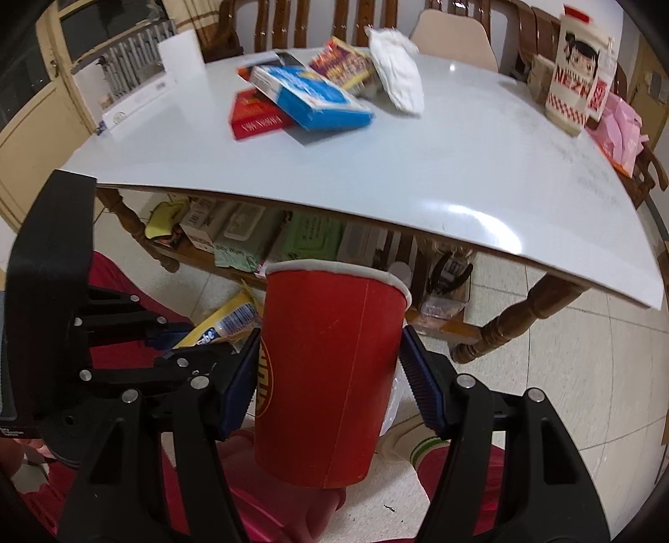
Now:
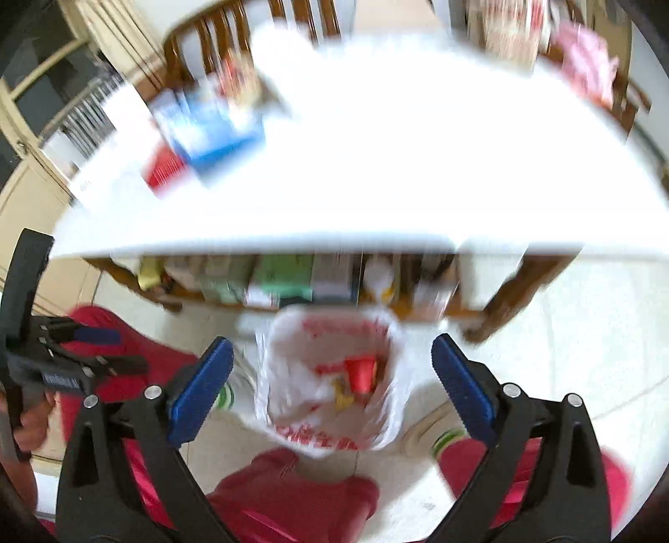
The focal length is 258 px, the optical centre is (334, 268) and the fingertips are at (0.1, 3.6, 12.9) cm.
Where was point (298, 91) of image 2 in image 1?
[414, 95]
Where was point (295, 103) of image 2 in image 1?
[411, 104]
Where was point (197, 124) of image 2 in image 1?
[311, 88]
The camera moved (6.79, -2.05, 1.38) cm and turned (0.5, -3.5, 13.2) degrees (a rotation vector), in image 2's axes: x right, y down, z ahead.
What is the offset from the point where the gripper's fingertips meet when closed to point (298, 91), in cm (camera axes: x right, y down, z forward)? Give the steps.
Same point in image 1: (414, 95)
Lens distortion: too large to triangulate
Depth by eye ~ 16.7 cm
Right of the camera ~ -2.9 cm
Down from the camera ~ -14.0 cm
Offset = (right, down, depth) - fingertips = (-2.9, -14.0, 16.7) - (0.1, 3.6, 12.9) = (-3.0, -17.6, 3.8) cm
Between the fingers? no
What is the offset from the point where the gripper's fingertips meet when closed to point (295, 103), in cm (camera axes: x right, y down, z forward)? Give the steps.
Same point in image 1: (411, 104)
Lens distortion: too large to triangulate
Depth by eye ~ 17.4 cm
Right of the camera ~ -3.1 cm
Down from the camera ~ -13.2 cm
Offset = (right, down, depth) - fingertips = (-3.1, -13.2, 17.4) - (0.1, 3.6, 12.9) = (-3.2, -16.8, 4.5) cm
Between the fingers? no
